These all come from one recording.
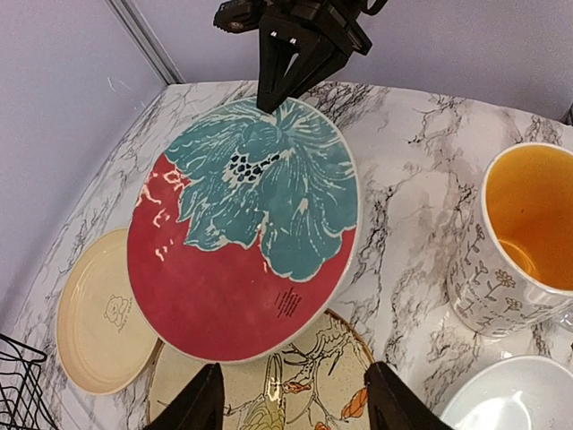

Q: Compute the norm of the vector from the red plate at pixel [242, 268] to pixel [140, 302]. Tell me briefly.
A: Best guess: 98mm.
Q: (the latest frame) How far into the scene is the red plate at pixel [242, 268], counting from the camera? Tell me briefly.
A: Somewhere near 211mm.
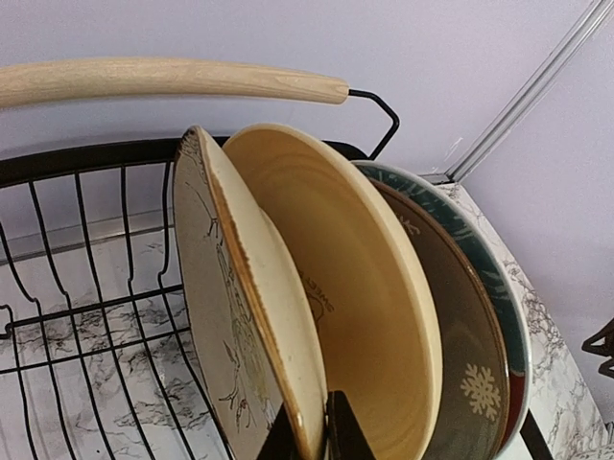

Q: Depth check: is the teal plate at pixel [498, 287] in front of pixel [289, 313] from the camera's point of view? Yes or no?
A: No
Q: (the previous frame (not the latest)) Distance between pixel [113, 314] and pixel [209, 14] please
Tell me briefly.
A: Roughly 464mm.
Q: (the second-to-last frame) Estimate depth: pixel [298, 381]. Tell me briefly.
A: About 208mm.
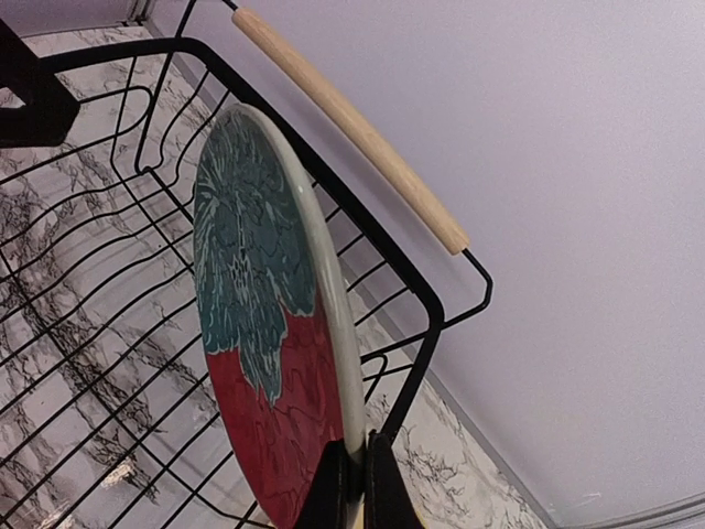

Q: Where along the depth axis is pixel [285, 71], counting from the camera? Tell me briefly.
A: Pixel [285, 71] sits about 255mm away.
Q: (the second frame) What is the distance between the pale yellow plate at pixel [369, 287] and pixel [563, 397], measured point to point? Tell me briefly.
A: approx 599mm
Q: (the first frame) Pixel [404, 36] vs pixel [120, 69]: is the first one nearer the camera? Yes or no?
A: Yes
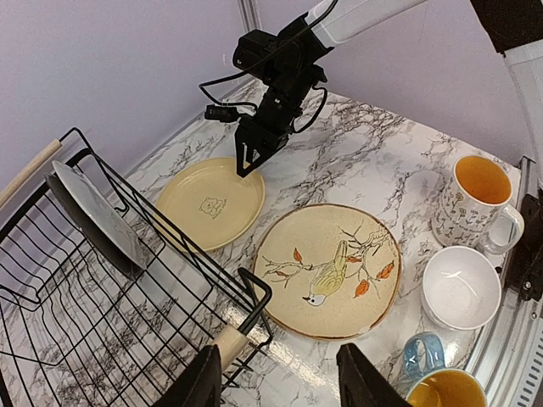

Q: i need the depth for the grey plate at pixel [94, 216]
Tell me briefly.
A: Around 282mm.
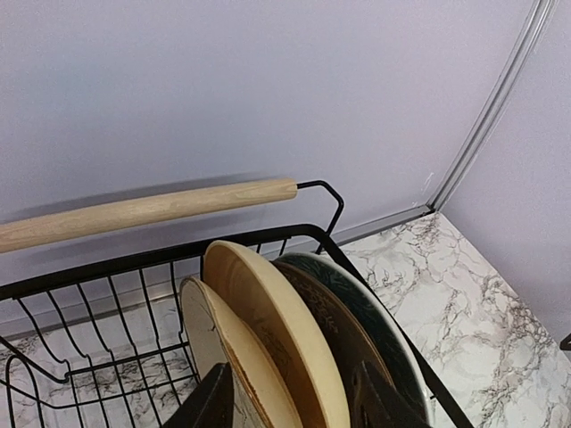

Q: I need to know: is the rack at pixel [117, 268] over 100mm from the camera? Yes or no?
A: Yes
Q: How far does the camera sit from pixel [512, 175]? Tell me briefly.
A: Somewhere near 539mm.
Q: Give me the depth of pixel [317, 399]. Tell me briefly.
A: Close to 120mm.
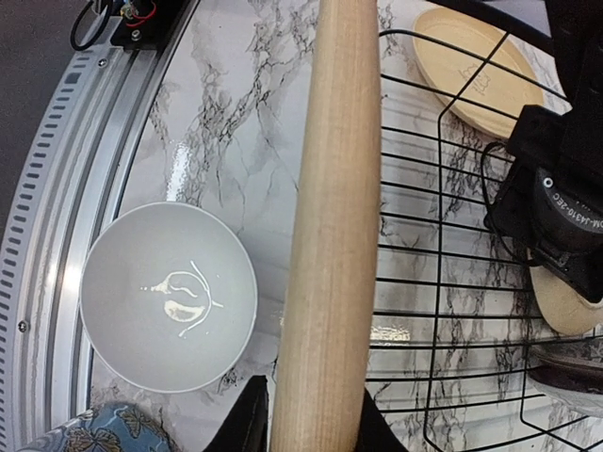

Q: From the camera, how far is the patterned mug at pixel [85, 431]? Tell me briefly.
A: 145mm from the camera.
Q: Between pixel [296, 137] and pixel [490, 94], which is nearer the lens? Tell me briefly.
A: Pixel [296, 137] is closer to the camera.
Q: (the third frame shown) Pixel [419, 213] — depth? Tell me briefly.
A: 269mm from the camera.
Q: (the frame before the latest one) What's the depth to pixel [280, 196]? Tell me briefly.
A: Approximately 245mm.
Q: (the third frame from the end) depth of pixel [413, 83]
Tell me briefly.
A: 521mm, roughly.
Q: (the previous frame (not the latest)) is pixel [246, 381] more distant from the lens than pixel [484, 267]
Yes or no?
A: No
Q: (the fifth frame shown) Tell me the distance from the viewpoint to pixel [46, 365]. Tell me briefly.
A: Roughly 235mm.
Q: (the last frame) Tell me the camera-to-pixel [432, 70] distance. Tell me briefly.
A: I'd estimate 326mm.
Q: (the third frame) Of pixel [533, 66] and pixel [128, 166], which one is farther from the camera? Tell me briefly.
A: Probably pixel [128, 166].
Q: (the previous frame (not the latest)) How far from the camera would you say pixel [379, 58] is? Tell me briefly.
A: 308mm from the camera.
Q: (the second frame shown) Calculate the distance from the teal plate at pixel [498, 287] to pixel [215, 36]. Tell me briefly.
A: Roughly 235mm.
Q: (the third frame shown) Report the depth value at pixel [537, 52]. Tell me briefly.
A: I'd estimate 289mm.
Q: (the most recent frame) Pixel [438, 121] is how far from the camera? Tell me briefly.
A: Around 308mm.
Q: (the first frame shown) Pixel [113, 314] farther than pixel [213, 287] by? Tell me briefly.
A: Pixel [113, 314] is 86mm farther back.
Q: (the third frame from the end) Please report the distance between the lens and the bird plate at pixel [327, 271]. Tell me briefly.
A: It's about 373mm away.
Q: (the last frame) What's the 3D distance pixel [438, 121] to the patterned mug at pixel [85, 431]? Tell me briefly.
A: It comes to 404mm.
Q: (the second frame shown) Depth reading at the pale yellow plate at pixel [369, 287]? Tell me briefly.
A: The depth is 105mm.
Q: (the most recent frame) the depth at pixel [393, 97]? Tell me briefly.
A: Looks like 309mm.
